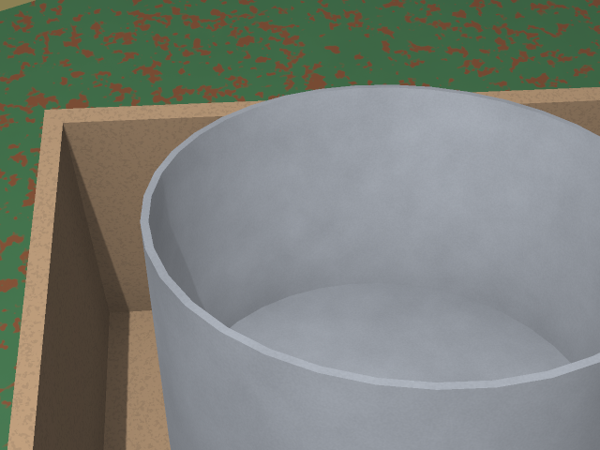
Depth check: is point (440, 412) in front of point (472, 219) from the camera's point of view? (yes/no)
yes
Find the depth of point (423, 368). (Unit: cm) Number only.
43.8
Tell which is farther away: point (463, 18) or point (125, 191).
point (463, 18)
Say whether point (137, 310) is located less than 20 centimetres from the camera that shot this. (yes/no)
no
